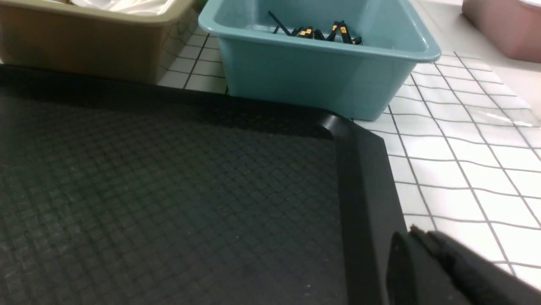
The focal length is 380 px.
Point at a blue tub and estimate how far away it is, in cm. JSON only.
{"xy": [317, 72], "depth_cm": 38.1}
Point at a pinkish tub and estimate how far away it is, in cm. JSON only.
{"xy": [503, 25], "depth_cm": 63.0}
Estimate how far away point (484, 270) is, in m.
0.089
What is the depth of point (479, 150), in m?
0.407
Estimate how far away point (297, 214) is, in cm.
30.2
